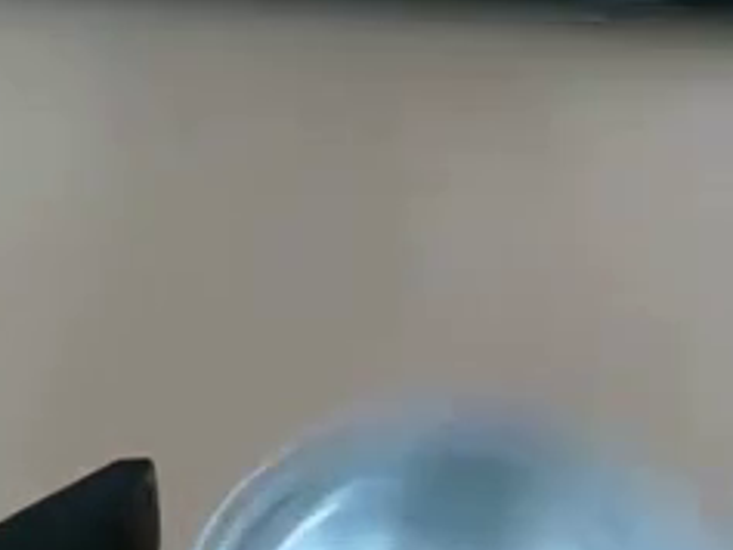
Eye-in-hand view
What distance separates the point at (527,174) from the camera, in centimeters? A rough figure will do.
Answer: 33 cm
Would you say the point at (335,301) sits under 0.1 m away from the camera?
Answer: no
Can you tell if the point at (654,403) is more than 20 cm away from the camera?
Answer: yes
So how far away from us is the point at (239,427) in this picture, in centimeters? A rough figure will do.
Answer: 25 cm
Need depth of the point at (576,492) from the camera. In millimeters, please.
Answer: 91 mm
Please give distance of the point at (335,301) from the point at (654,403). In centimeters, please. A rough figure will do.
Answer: 9 cm
